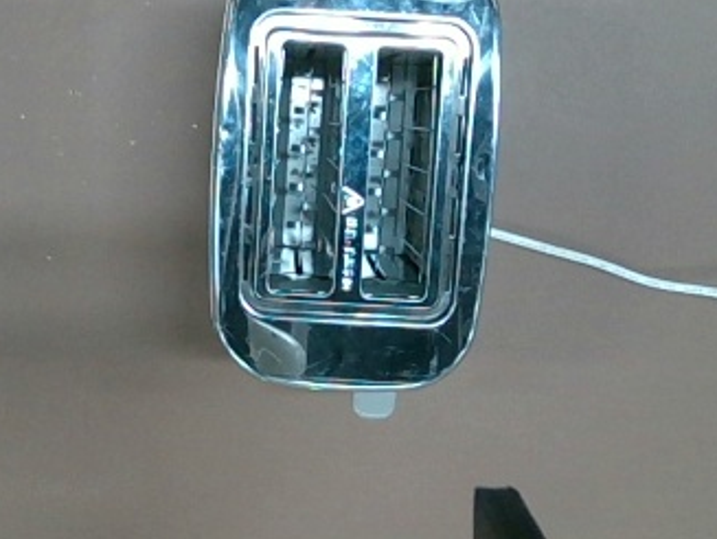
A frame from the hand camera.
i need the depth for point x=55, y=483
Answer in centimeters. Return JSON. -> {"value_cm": 67}
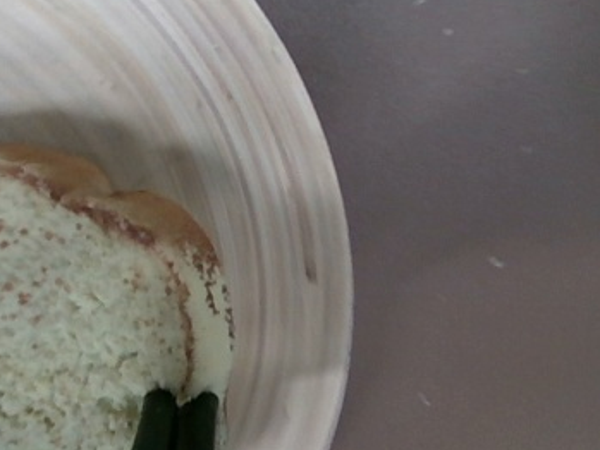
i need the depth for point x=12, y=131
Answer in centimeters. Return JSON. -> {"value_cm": 18}
